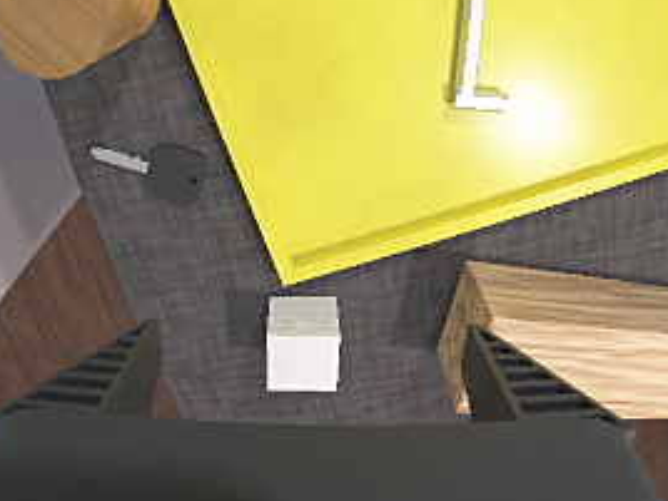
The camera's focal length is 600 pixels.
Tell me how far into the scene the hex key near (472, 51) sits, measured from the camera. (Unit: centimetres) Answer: approximately 23.9 centimetres
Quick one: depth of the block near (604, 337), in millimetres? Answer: approximately 263 millimetres
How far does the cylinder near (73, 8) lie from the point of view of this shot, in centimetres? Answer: approximately 16.4 centimetres
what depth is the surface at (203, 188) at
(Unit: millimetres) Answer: approximately 274 millimetres
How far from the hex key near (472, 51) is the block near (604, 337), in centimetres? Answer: approximately 14.4 centimetres
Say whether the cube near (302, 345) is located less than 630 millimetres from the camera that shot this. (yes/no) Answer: yes
